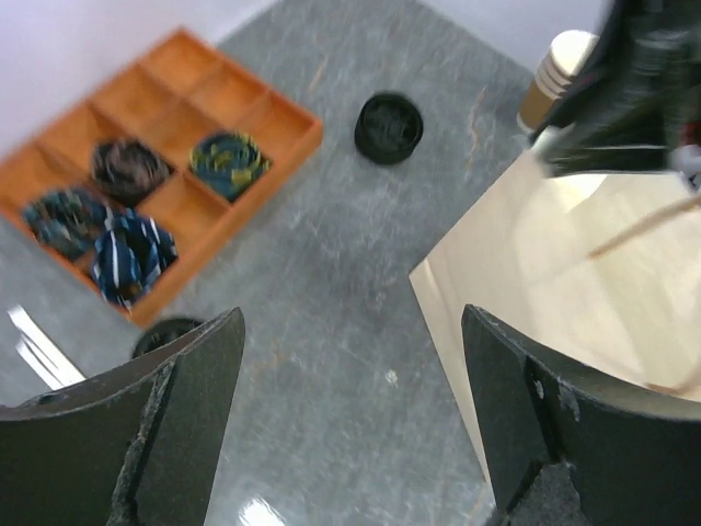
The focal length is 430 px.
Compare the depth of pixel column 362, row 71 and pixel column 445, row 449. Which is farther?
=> Pixel column 362, row 71.
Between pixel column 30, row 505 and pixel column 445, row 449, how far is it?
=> 494 millimetres.
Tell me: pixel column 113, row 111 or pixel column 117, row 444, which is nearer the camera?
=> Pixel column 117, row 444.
